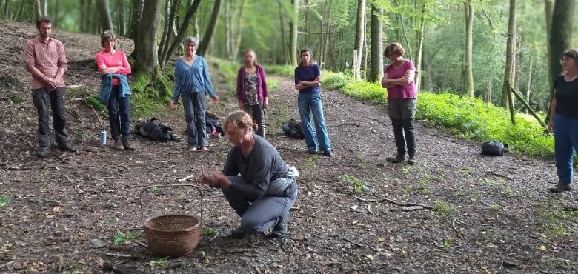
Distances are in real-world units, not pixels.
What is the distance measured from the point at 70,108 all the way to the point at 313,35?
5480mm

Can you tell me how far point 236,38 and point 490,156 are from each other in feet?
24.4

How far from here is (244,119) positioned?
3.23m

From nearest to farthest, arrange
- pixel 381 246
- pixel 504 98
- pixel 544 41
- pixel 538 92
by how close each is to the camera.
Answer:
pixel 381 246 → pixel 504 98 → pixel 538 92 → pixel 544 41

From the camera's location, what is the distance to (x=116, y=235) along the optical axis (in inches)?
148

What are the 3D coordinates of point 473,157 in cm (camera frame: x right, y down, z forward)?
(335, 37, 765)

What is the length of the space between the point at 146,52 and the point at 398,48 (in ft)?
17.3

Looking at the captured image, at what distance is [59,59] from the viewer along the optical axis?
5945mm

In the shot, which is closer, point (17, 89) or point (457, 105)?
point (17, 89)

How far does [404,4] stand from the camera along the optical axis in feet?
46.2

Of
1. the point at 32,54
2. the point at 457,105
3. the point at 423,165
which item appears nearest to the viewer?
the point at 32,54

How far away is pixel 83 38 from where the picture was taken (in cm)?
1416

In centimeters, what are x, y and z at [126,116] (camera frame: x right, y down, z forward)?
(-250, -31, 648)

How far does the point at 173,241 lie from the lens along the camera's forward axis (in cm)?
329

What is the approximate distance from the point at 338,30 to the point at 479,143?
4.14 m

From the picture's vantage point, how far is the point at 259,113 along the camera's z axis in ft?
20.8

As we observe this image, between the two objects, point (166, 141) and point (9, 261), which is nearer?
point (9, 261)

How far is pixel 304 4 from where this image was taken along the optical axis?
309cm

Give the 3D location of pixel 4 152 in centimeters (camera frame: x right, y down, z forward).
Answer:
(-398, 21, 590)

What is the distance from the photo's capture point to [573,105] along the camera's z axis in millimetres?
5145

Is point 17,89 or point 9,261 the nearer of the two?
point 9,261

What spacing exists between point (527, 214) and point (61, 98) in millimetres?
6264

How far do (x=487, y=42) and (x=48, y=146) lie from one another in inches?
746
